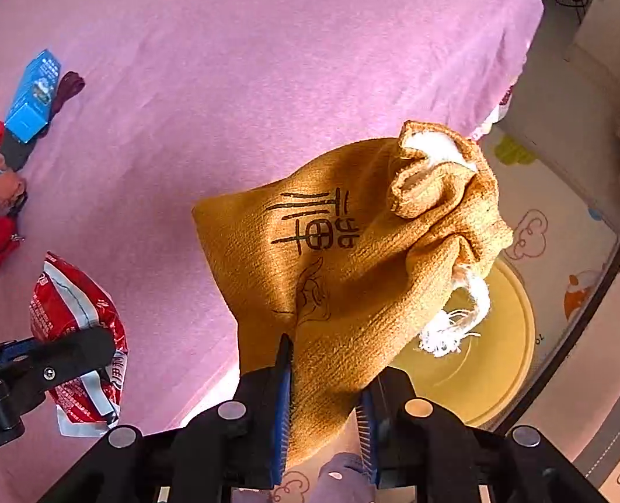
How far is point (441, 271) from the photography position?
0.090m

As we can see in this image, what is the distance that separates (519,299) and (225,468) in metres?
0.500

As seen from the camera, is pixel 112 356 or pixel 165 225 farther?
pixel 165 225

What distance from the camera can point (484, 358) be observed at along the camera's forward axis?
0.568 m

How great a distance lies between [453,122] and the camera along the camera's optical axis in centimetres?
38.1

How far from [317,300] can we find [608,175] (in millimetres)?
997

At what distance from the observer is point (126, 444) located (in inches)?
2.45

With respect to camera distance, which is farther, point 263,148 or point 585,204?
point 585,204

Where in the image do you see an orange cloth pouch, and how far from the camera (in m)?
(351, 256), 0.107 m

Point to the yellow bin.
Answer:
[490,344]

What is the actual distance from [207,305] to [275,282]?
19.0cm

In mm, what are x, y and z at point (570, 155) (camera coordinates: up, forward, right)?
(249, 726, 669)

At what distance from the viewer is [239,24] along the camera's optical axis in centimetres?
32.2

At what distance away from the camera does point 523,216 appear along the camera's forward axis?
721 mm

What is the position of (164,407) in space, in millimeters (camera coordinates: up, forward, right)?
(-141, 286, -133)

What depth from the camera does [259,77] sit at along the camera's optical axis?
0.296 metres

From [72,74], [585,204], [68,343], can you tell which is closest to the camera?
[68,343]

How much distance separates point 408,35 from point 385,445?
1.106 feet

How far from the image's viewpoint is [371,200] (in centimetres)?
11.3

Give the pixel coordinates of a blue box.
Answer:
[32,96]
